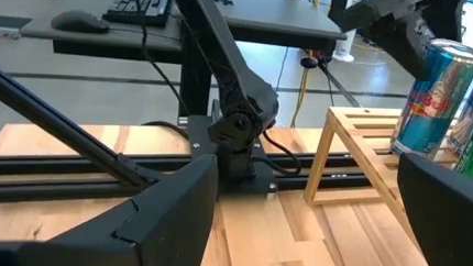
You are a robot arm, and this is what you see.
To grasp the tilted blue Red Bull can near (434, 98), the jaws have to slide right.
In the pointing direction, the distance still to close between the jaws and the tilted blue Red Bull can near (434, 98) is 0.249 metres.
